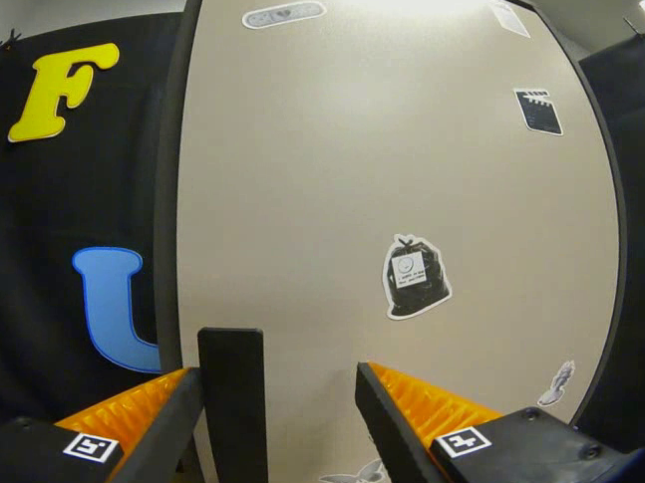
Q: Looking at this photo, what's the depth of the surface at [113, 228], in centimeters?
A: 52.1
Q: Tell me how far it is between the surface at [52, 173] and the surface at [62, 128]. Answer in centimeters.
A: 11.9
Q: Guess how far the surface at [62, 128] is from the lens. Answer in centimeters.
A: 49.1
Q: Give the depth of the surface at [87, 391] relative to the camera. Answer in centimeters.
A: 47.0
Q: Camera distance of the surface at [121, 23], in centimeters?
A: 53.2
Q: how far away is the surface at [52, 173] from the camera in this shot
Answer in centimeters.
A: 48.3
